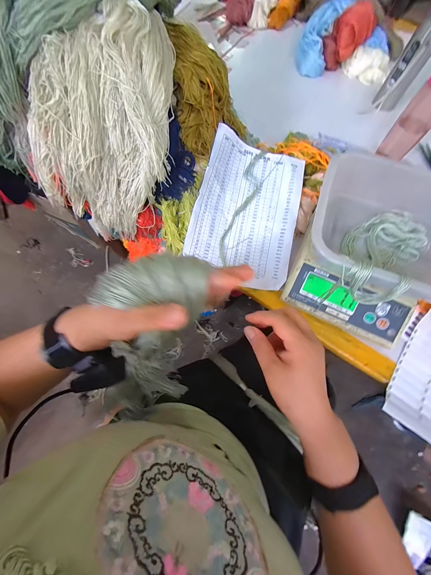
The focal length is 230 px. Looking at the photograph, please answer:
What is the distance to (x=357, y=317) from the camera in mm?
387

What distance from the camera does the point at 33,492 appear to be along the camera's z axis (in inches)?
6.70

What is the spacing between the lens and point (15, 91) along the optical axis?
1.079ft

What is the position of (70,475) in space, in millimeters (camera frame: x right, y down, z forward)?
(-119, 155, 187)

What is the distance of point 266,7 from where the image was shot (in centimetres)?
76.1

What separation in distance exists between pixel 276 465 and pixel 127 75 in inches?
27.48

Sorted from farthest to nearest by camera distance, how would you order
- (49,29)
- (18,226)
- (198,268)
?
(18,226) → (49,29) → (198,268)

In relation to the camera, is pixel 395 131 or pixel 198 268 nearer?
pixel 198 268

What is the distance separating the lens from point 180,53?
0.357 m

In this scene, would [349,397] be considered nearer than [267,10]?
No

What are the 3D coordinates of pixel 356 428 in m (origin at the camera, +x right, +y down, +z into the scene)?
(0.606, 0.603, 0.973)

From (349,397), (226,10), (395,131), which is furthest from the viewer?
(349,397)

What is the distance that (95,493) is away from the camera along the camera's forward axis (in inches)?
6.95

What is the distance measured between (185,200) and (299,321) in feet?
1.001

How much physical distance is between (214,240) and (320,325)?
0.255 meters

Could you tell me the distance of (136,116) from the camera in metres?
0.336

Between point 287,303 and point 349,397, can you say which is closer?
point 287,303

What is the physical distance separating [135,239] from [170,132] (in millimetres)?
206

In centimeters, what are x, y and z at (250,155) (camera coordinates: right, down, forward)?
(7.2, -27.5, 47.4)

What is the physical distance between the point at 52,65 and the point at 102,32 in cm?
8.2

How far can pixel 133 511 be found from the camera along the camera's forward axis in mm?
176

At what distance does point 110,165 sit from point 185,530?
18.51 inches

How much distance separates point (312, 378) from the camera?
0.833ft
